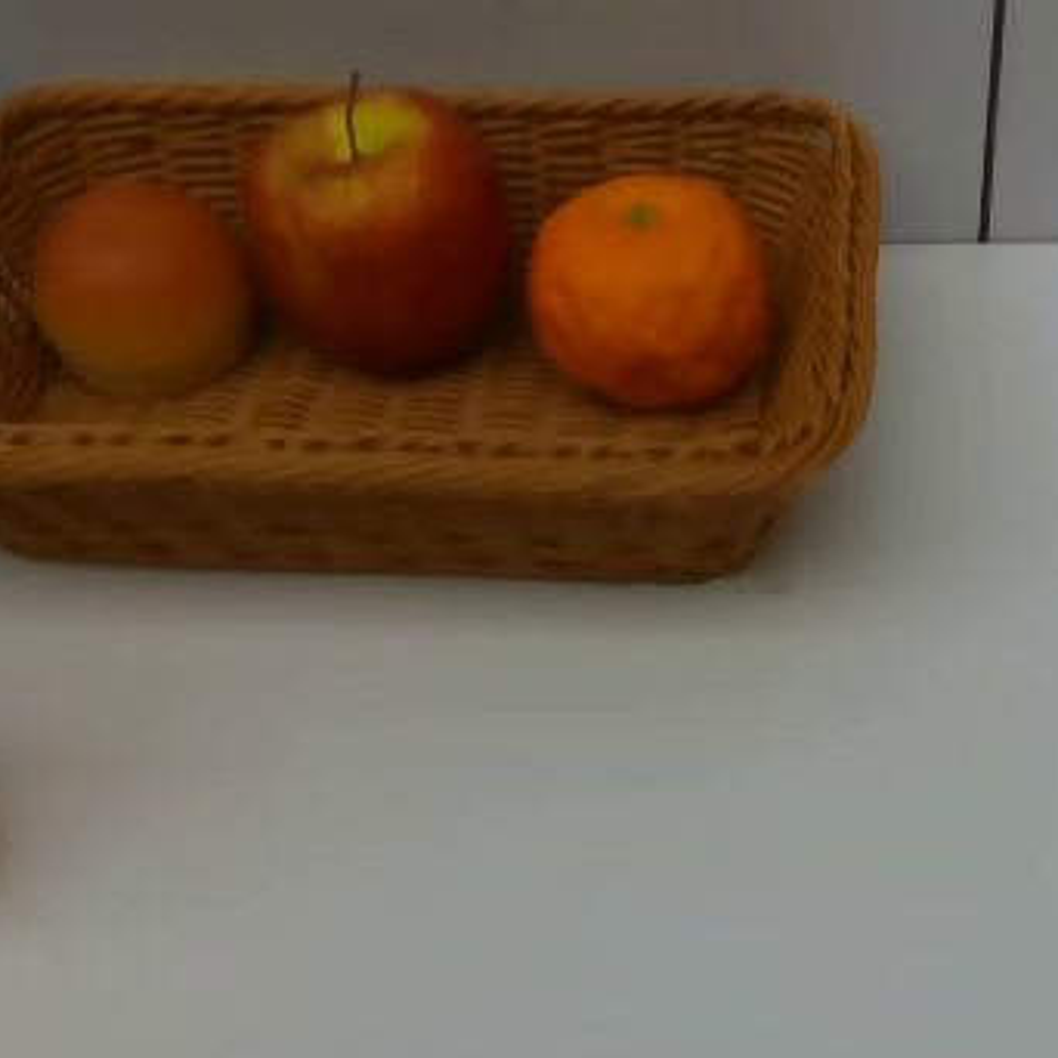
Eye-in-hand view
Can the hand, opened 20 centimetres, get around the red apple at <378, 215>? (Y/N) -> Y
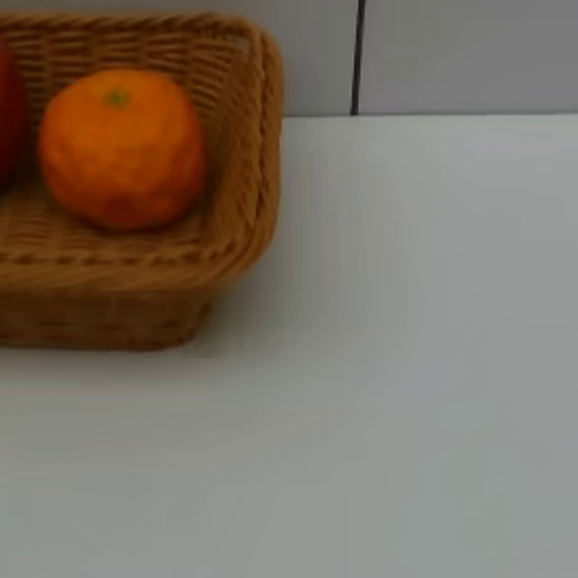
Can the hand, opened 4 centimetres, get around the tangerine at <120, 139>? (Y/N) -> N
